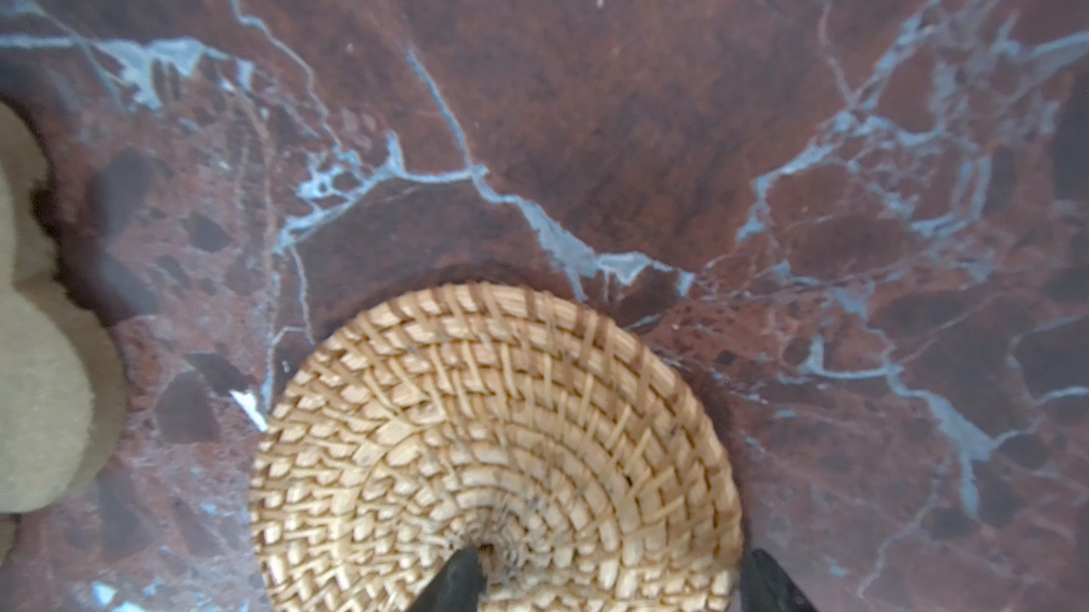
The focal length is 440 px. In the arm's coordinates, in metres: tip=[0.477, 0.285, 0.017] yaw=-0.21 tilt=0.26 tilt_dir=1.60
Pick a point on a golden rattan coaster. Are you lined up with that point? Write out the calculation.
Golden rattan coaster: at (480, 420)
Where the gripper would land: (598, 569)
Offset right in the image ≈ -0.023 m
Offset up in the image ≈ 0.033 m
Image right, in the arm's axes = (cos(yaw), sin(yaw)) = (cos(-0.21), sin(-0.21)) = (0.978, -0.208)
Image up, in the arm's axes = (-sin(yaw), cos(yaw)) = (0.208, 0.978)
Move = offset right · image right + offset up · image up = -0.023 · (0.978, -0.208) + 0.033 · (0.208, 0.978) = (-0.016, 0.037) m
Goal = tip + move = (0.477, 0.285) + (-0.016, 0.037) = (0.461, 0.322) m
Length of the move = √((-0.016)² + 0.037²) = 0.040 m
Lined up (within 0.02 m)? 0.040 ≥ 0.02, so no
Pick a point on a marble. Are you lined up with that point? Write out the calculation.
Marble: at (872, 159)
Where the gripper would land: (598, 569)
Offset right in the image ≈ 0.050 m
Offset up in the image ≈ 0.079 m
Image right, in the arm's axes = (cos(yaw), sin(yaw)) = (cos(-0.21), sin(-0.21)) = (0.978, -0.208)
Image up, in the arm's axes = (-sin(yaw), cos(yaw)) = (0.208, 0.978)
Move = offset right · image right + offset up · image up = 0.050 · (0.978, -0.208) + 0.079 · (0.208, 0.978) = (0.065, 0.067) m
Goal = tip + move = (0.477, 0.285) + (0.065, 0.067) = (0.542, 0.352) m
Length of the move = √(0.065² + 0.067²) = 0.093 m
Lined up (within 0.02 m)? 0.093 ≥ 0.02, so no
